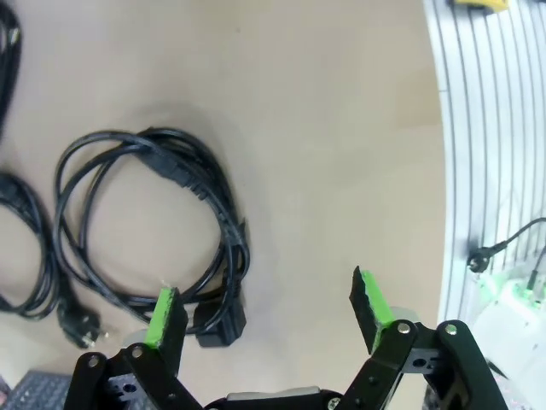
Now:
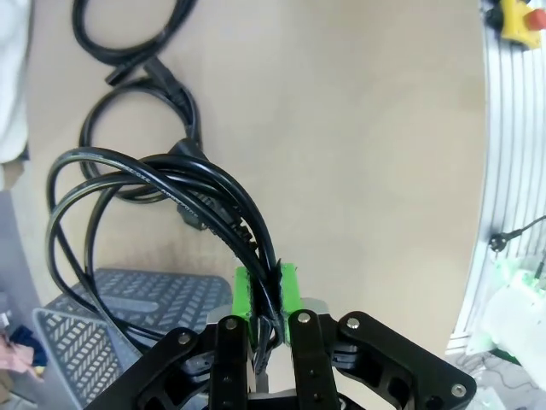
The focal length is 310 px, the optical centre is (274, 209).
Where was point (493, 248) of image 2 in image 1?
[473, 270]
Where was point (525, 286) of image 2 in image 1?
[517, 300]
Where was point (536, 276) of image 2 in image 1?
[528, 286]
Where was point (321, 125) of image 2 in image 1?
[182, 201]
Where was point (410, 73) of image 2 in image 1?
[305, 89]
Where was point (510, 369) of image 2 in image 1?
hidden
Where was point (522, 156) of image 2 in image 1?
[499, 150]
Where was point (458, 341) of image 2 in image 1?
hidden
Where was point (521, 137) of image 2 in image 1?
[496, 125]
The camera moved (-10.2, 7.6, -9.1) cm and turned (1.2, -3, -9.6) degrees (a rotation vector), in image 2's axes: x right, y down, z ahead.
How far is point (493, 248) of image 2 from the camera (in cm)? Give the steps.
In image 1: (473, 270)
Lens distortion: too large to triangulate
Depth by eye ≈ 46.4 cm
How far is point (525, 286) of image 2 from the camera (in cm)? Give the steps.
In image 1: (517, 300)
Lens distortion: too large to triangulate
Depth by eye ≈ 45.4 cm
